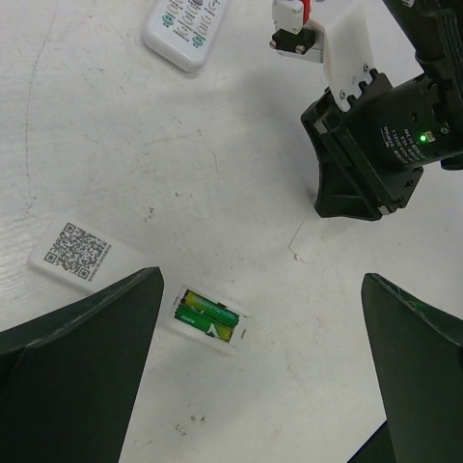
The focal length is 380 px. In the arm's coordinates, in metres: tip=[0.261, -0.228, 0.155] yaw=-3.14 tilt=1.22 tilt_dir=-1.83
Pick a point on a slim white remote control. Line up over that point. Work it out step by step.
Slim white remote control: at (181, 28)
Where the gripper would land: (148, 299)
Error right in the image ≈ -0.005 m (as if seen from straight overhead; perspective puts the point's pixel right of the landing spot)
Error up in the image ≈ 0.200 m
Image right, in the arm's axes = (cos(yaw), sin(yaw)) = (cos(-3.14), sin(-3.14)) = (-1.000, -0.002)
Image up, in the arm's axes = (-sin(yaw), cos(yaw)) = (0.002, -1.000)
Move = error right × image right + error up × image up = -0.005 × (-1.000, -0.002) + 0.200 × (0.002, -1.000) = (0.005, -0.200) m
Goal = tip + move = (0.261, -0.228) + (0.005, -0.200) = (0.266, -0.428) m
Distance to move = √(0.005² + (-0.200)²) = 0.200 m
Lined up to begin with (within 0.02 m)? 0.200 ≥ 0.02, so no
